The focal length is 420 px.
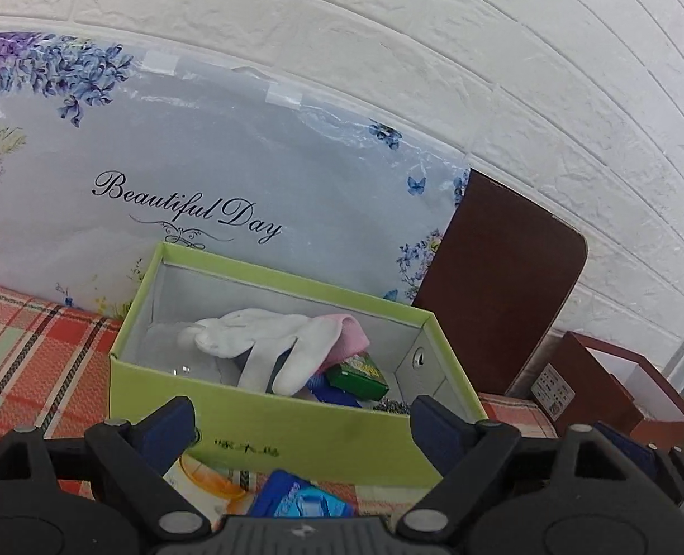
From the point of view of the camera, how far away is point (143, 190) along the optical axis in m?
0.32

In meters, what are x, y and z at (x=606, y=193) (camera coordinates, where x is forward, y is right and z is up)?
(0.443, 0.337, 0.110)

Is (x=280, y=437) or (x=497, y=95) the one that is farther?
(x=497, y=95)

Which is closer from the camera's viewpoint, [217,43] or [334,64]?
[217,43]

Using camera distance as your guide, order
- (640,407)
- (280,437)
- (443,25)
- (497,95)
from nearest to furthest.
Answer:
(280,437) < (443,25) < (497,95) < (640,407)

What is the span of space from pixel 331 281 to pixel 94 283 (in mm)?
233

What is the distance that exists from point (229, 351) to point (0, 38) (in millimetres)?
357

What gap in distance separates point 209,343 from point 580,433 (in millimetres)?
269

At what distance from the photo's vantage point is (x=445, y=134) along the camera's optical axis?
377mm

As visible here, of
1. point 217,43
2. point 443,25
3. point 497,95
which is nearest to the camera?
point 217,43

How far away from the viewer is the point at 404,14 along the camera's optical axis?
316 millimetres

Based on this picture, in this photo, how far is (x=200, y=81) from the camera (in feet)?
0.96

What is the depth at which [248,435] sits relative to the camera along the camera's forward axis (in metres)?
0.25

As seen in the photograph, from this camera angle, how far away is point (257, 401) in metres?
0.24

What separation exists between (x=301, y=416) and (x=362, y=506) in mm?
111

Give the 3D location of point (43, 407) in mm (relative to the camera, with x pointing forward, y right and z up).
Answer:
(237, -219, -94)

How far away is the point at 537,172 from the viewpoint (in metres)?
0.41

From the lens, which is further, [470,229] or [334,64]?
[470,229]

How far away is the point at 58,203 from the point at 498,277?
45.1 cm

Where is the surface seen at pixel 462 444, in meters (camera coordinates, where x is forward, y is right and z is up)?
(0.104, 0.034, -0.045)

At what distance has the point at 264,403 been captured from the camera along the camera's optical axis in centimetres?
23.8

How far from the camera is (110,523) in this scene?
50 mm

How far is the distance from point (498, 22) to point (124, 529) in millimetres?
444
